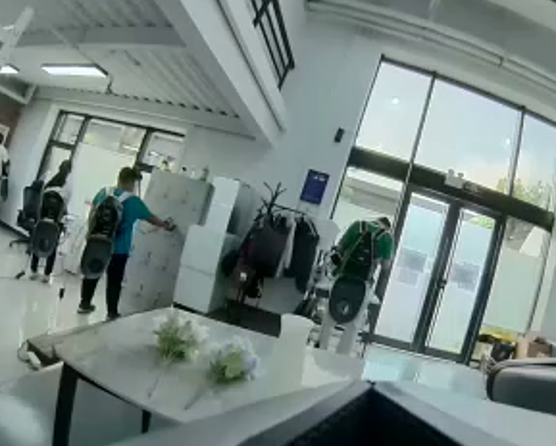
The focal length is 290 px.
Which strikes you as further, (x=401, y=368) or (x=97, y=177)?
(x=97, y=177)

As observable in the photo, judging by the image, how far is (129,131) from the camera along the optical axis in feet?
16.172

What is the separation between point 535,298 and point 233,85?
4921 mm

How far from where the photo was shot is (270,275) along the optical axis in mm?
3441

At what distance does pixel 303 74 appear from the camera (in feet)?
13.790

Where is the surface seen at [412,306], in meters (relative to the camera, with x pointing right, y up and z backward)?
(1.860, -1.203, -3.702)

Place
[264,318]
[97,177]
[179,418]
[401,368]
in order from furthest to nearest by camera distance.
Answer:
1. [97,177]
2. [264,318]
3. [401,368]
4. [179,418]

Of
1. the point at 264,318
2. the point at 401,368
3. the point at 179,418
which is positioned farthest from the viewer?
the point at 264,318

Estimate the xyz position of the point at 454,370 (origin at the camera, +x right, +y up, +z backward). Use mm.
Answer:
(2261, -2006, -3108)

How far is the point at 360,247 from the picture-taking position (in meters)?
2.708

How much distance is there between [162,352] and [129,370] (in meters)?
0.143

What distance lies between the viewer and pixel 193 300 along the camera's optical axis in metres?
3.555

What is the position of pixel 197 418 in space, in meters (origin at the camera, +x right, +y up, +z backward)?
(-0.192, -0.404, -0.563)

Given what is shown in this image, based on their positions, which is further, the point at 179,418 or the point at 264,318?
the point at 264,318

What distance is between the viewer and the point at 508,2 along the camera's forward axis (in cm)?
260.4

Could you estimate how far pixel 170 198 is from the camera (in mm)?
3877

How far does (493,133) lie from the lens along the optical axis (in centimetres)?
367.7

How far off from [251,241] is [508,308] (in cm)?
378.6

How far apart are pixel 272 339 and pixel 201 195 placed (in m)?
2.942

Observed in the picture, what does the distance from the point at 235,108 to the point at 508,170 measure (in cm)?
401.9

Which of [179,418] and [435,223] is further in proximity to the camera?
[435,223]

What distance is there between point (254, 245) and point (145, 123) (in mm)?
3145

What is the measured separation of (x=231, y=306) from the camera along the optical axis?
3880 mm
